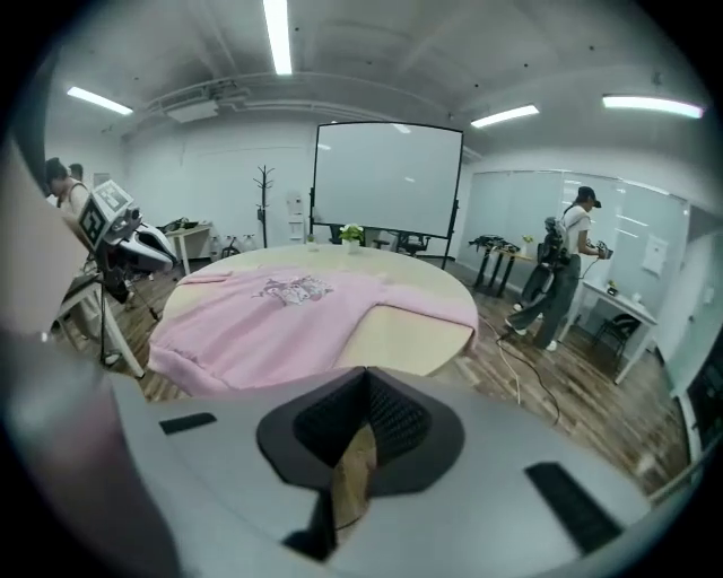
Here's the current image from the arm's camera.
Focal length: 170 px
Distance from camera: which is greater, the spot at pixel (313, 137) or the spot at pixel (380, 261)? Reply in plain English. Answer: As for the spot at pixel (313, 137) and the spot at pixel (380, 261), the farther away is the spot at pixel (313, 137).
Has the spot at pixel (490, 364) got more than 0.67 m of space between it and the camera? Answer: yes
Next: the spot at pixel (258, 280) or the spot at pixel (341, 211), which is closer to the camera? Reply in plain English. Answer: Of the spot at pixel (258, 280) and the spot at pixel (341, 211), the lower depth value goes to the spot at pixel (258, 280).
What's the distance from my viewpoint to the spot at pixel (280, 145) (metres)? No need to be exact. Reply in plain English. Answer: Seen from the camera, the spot at pixel (280, 145) lies at a depth of 2.3 m.
